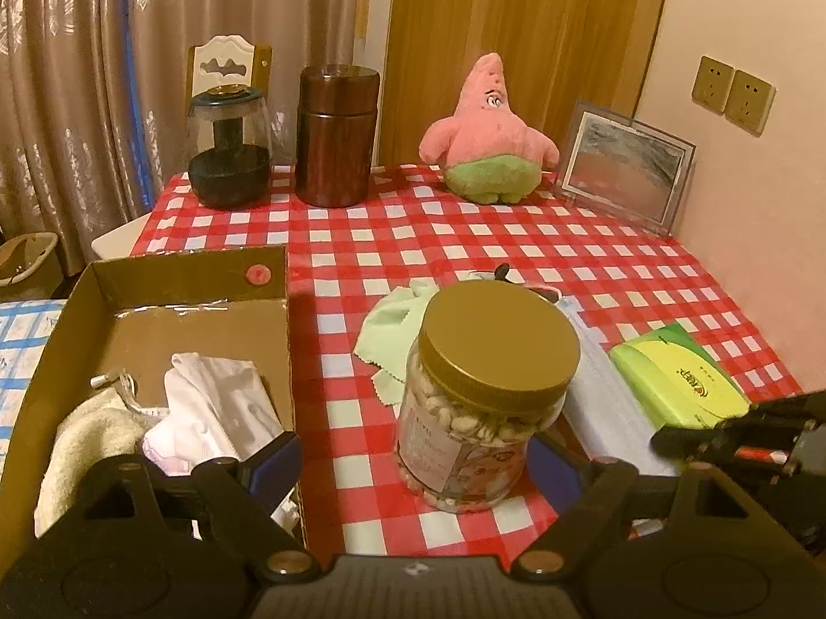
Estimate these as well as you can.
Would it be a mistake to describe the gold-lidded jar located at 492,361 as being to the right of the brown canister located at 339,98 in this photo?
No
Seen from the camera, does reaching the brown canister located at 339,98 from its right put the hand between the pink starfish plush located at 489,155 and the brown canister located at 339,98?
Yes
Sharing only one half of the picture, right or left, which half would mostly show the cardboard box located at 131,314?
Left
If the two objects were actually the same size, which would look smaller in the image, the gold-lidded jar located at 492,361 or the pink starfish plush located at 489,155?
The pink starfish plush
